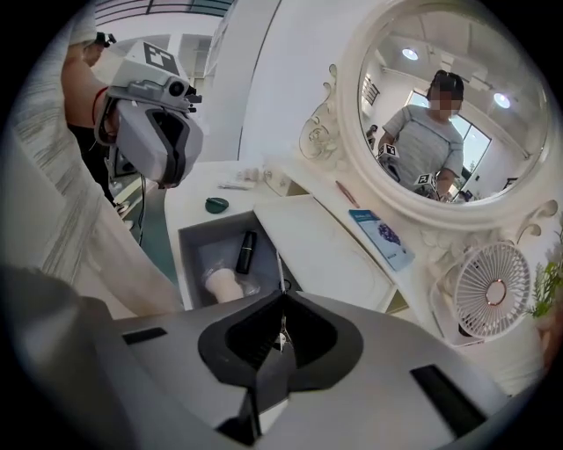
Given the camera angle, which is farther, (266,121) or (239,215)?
(266,121)

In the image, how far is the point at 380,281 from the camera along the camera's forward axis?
0.580 ft

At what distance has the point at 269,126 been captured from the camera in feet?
1.948

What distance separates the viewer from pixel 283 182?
0.371 m

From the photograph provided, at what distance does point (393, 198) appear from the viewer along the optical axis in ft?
0.765

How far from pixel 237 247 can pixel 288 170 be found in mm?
233

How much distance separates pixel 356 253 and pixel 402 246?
0.125m

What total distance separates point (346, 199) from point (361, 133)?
180 millimetres

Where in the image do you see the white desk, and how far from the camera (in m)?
(198, 192), 0.315 m

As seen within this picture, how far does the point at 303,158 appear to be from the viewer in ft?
1.388

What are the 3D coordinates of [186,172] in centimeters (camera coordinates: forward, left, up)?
(9.0, 7.9, 4.4)

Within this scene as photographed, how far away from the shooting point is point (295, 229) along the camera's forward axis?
0.211m

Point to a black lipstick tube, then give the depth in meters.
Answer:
(247, 250), 0.209 meters

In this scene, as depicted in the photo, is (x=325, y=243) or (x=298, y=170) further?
(x=298, y=170)

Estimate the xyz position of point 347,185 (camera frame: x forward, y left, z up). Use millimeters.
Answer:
(333, -174, 112)

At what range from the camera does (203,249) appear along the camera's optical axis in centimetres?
21.2

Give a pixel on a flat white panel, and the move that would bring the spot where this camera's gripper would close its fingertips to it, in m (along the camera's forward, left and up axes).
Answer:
[325, 256], offset (0.084, -0.071, 0.007)

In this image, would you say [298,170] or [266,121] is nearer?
[298,170]

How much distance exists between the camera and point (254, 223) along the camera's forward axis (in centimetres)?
24.7

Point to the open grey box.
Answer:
(186,264)

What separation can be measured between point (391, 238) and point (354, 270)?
0.129 meters
